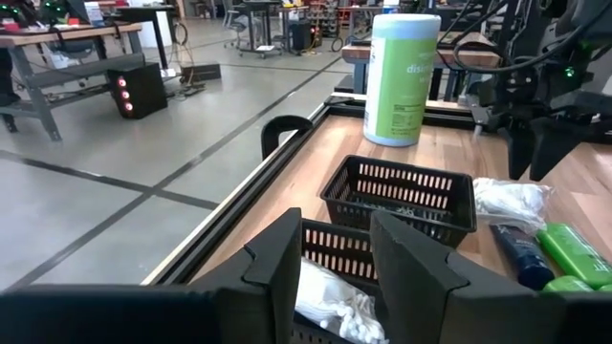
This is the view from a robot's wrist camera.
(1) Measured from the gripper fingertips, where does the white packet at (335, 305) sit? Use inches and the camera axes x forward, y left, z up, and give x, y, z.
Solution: (3.8, -0.3, -2.7)
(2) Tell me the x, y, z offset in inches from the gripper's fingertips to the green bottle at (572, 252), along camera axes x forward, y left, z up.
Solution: (7.7, -10.0, -2.3)
